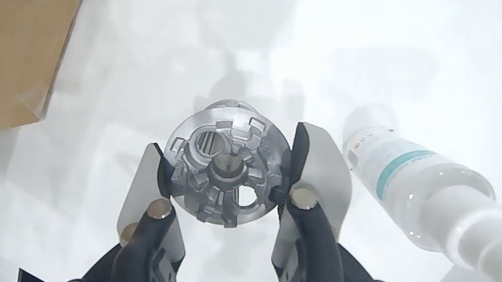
Operator: Width of the grey cast-metal hub please.
A) 1.6 centimetres
B) 10.2 centimetres
C) 3.0 centimetres
D) 5.5 centimetres
Robot: D) 5.5 centimetres
Operator: how far away is the grey cast-metal hub from the camera in this shot
A) 11.2 centimetres
B) 19.9 centimetres
C) 35.1 centimetres
D) 6.3 centimetres
Robot: A) 11.2 centimetres
